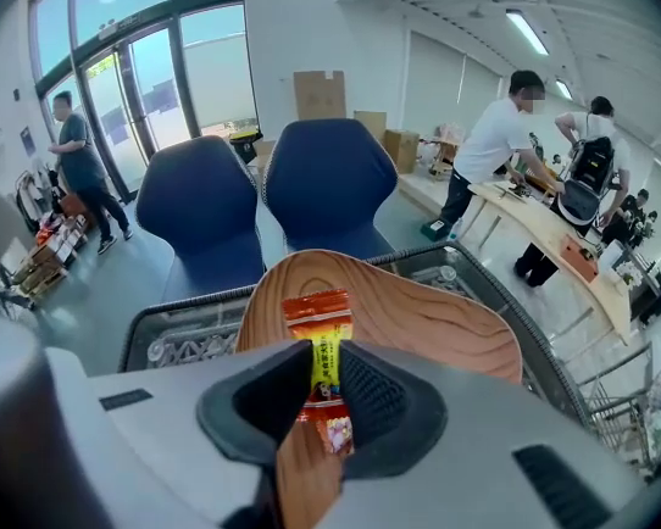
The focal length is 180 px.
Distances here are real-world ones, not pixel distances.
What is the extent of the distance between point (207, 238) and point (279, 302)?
0.643 metres

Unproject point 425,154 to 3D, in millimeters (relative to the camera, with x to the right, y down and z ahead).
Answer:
(1878, -2162, 3040)

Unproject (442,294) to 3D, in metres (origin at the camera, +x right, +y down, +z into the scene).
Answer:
(0.120, 0.033, 0.180)

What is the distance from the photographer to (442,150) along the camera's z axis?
2706 millimetres

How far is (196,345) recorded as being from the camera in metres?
0.214

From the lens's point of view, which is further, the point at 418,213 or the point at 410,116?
the point at 410,116

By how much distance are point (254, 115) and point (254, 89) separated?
434 mm

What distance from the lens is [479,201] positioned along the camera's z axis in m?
1.078

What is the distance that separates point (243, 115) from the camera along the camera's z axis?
2097mm

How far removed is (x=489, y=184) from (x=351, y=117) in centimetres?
230.1

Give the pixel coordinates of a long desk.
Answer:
(551,233)

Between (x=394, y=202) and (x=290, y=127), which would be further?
(x=394, y=202)

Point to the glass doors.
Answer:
[110,115]

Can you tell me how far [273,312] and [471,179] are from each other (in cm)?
153.7

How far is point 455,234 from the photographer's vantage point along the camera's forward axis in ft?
4.027

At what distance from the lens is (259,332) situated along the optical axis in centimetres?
16.4

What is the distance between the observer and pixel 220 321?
24.0cm

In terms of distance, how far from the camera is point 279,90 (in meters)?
1.830

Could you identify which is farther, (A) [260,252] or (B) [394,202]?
(B) [394,202]

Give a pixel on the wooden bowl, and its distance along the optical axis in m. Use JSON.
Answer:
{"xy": [428, 312], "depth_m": 0.188}
